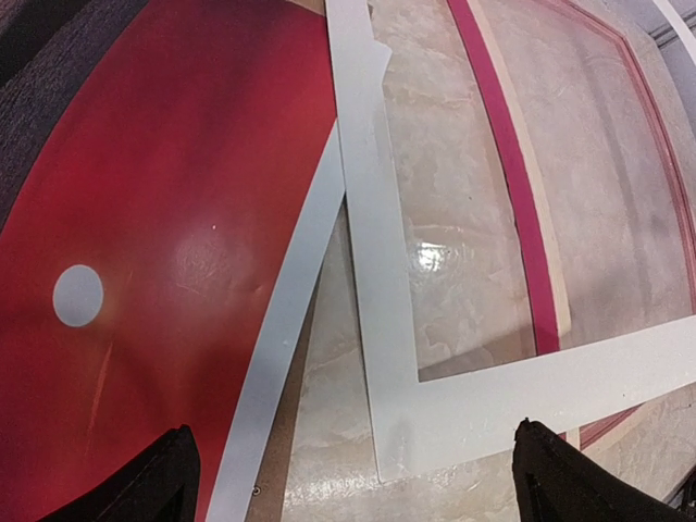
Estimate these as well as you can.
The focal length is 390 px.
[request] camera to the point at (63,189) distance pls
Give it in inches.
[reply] 5.4 inches.
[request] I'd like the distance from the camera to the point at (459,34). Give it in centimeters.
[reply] 24.8 centimeters.
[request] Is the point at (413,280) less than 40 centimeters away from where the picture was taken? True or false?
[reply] True.
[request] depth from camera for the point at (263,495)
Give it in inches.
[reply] 5.7 inches.
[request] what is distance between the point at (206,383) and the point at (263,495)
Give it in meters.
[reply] 0.057 meters.
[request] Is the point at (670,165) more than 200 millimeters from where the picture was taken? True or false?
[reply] True.
